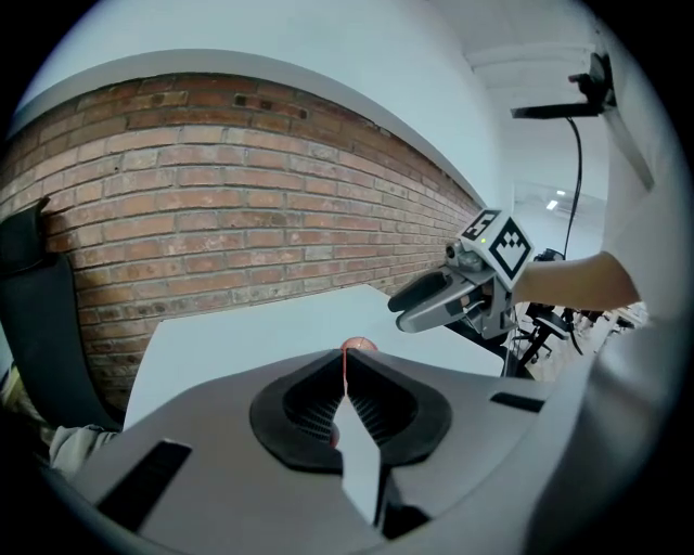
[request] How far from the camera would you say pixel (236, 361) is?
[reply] Roughly 293 mm.
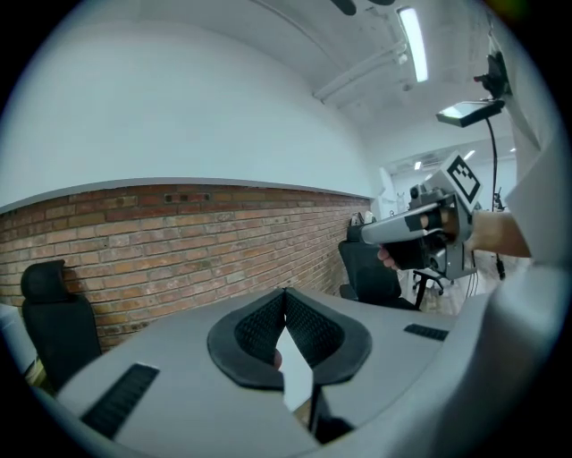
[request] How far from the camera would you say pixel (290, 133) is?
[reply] Roughly 959 mm.
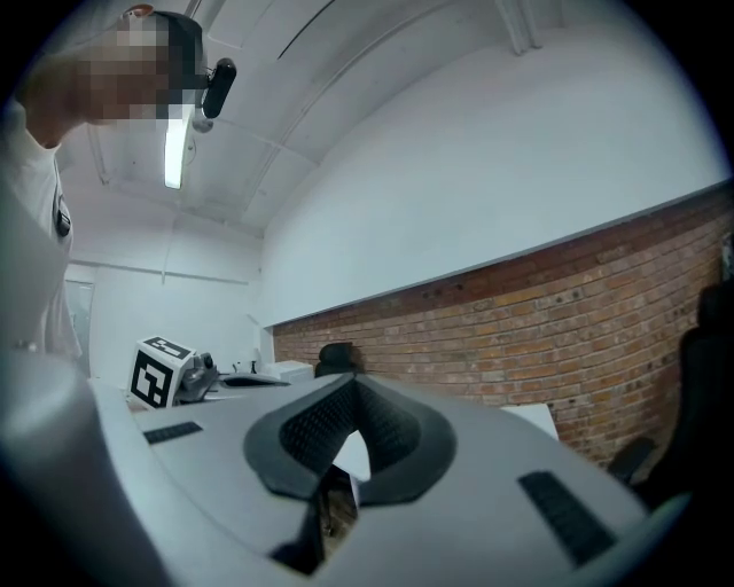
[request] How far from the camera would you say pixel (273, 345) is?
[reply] Roughly 2332 mm.
